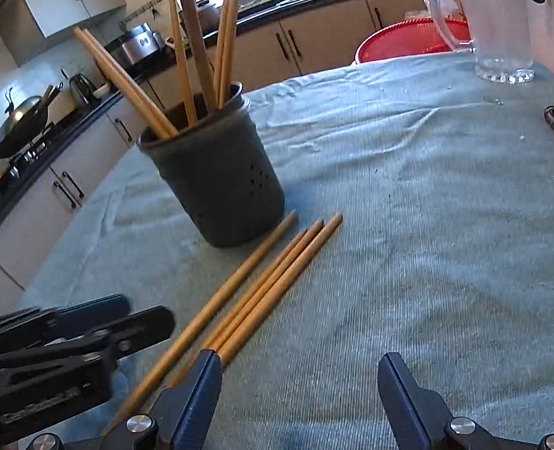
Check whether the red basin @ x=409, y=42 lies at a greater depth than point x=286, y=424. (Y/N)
Y
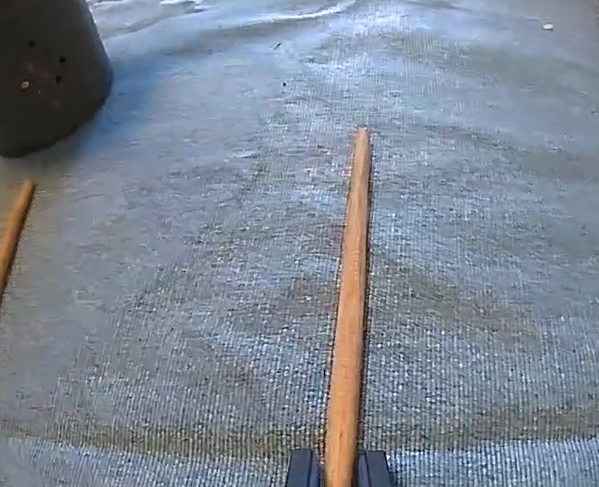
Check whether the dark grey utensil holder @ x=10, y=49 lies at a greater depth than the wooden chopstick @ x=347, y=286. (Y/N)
Y
